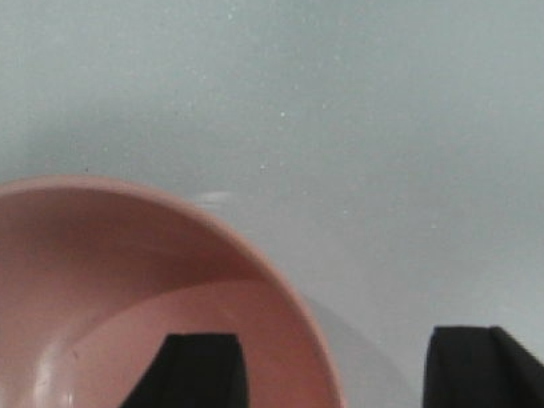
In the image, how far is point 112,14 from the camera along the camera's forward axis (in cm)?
21.2

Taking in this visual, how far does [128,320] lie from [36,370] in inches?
1.15

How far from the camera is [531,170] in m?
0.186

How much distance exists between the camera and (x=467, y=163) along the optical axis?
18.9 cm

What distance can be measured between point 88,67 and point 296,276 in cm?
9.4

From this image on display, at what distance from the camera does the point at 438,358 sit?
105 millimetres

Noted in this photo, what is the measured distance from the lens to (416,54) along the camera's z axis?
0.192 m

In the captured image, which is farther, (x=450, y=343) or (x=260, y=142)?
(x=260, y=142)

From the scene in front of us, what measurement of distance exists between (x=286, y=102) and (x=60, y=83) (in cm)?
7.3

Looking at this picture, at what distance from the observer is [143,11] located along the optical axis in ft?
0.689

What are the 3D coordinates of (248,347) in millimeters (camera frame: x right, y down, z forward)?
(-7, 43, 200)

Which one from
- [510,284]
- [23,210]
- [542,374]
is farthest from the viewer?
[510,284]

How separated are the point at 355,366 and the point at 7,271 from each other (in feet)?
0.330

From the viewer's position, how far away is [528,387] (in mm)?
88

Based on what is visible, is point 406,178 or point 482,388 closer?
point 482,388

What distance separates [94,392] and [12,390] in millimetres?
23

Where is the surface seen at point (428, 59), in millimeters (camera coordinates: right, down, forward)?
(46, -43, 192)

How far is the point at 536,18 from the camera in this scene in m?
0.185

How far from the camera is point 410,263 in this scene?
0.193 meters

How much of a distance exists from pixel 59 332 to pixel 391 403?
10.2 centimetres

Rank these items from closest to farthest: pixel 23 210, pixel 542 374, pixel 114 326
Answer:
pixel 542 374
pixel 23 210
pixel 114 326

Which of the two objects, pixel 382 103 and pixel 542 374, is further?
pixel 382 103

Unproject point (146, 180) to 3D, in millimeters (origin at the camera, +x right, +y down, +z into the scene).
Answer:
(-39, -7, 209)
